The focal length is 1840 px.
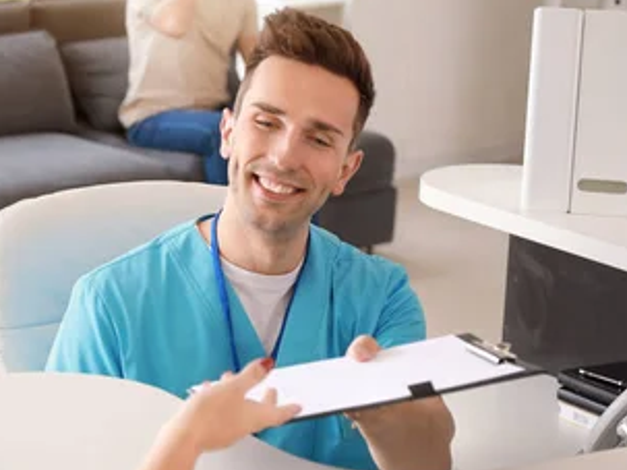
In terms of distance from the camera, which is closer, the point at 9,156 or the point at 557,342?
the point at 557,342

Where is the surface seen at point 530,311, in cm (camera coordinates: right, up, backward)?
(37, -13, -317)

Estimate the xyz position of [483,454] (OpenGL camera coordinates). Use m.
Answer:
(0.22, -0.28, -2.38)

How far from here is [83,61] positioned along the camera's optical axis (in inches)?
237

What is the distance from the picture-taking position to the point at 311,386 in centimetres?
178

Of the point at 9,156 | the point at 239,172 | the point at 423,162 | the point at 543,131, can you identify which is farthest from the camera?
the point at 423,162

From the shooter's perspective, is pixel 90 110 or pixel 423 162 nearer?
pixel 90 110

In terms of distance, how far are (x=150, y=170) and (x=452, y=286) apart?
1036 mm

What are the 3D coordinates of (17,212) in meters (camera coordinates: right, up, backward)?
(-0.41, 0.03, -2.54)

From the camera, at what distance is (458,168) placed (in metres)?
3.16

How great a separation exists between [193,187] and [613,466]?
39.3 inches

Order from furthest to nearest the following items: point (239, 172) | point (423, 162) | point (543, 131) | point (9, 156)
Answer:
point (423, 162), point (9, 156), point (543, 131), point (239, 172)

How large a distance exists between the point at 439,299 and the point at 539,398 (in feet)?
11.1

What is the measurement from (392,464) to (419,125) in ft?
17.7

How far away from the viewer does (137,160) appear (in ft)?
17.8

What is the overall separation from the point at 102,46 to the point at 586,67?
3.42 metres

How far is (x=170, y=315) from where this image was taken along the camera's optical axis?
2302mm

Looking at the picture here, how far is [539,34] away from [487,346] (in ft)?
3.60

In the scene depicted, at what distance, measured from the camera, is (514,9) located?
7.62 metres

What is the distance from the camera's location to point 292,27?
235cm

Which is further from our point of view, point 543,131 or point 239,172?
point 543,131

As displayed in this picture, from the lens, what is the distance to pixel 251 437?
1.88 metres

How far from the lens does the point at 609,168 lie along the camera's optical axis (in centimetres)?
289
